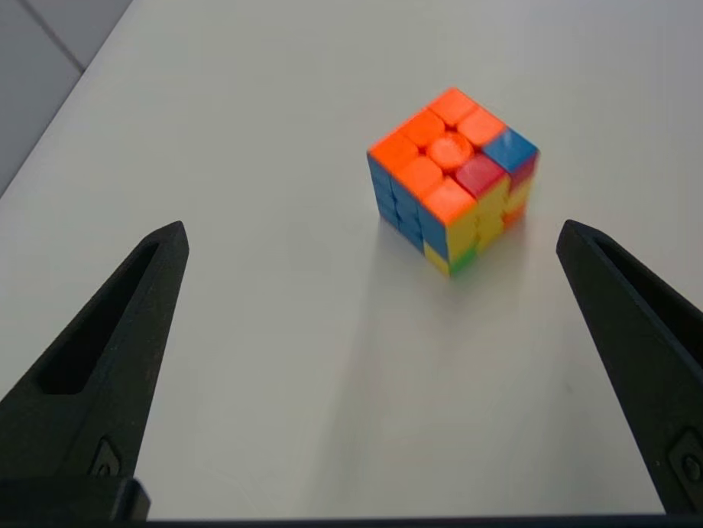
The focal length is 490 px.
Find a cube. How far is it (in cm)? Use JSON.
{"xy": [451, 163], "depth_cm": 21.8}
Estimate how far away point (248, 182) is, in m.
0.314
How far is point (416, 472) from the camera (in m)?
0.220
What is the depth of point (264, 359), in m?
0.259
